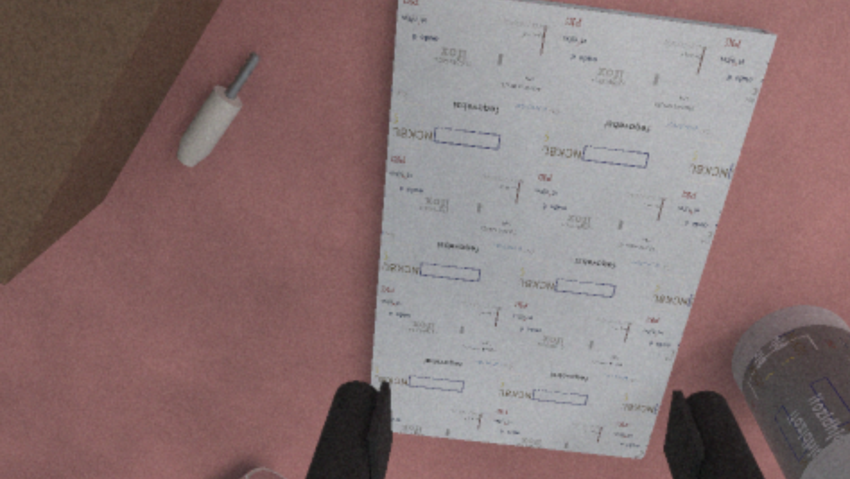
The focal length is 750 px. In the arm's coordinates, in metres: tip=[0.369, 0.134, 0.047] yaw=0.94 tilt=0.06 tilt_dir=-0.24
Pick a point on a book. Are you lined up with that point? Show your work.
Book: at (549, 212)
Spot straight below the gripper: (510, 221)
Error right in the picture ≈ 0.013 m
Error up in the picture ≈ 0.003 m
Picture right, in the arm's axes = (cos(yaw), sin(yaw)) = (cos(0.94), sin(0.94)) = (0.590, 0.808)
Picture up, in the arm's axes = (-sin(yaw), cos(yaw)) = (-0.808, 0.590)
Move = error right * picture right + error up * picture up = 0.013 * (0.590, 0.808) + 0.003 * (-0.808, 0.590) = (0.005, 0.012) m
Target = tip + move = (0.369, 0.134) + (0.005, 0.012) = (0.374, 0.146) m
Distance to move = sqrt(0.005^2 + 0.012^2) = 0.013 m
Lined up (within 0.02 m)? 0.013 < 0.02, so yes
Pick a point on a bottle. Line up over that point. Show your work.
Bottle: at (838, 442)
Spot straight below the gripper: (510, 221)
Error right in the picture ≈ 0.100 m
Error up in the picture ≈ -0.045 m
Picture right, in the arm's axes = (cos(yaw), sin(yaw)) = (cos(0.94), sin(0.94)) = (0.590, 0.808)
Picture up, in the arm's axes = (-sin(yaw), cos(yaw)) = (-0.808, 0.590)
Move = error right * picture right + error up * picture up = 0.100 * (0.590, 0.808) + (-0.045) * (-0.808, 0.590) = (0.095, 0.054) m
Target = tip + move = (0.369, 0.134) + (0.095, 0.054) = (0.464, 0.188) m
Distance to move = sqrt(0.095^2 + 0.054^2) = 0.109 m
Already lined up (within 0.02 m)? 0.109 >= 0.02, so no
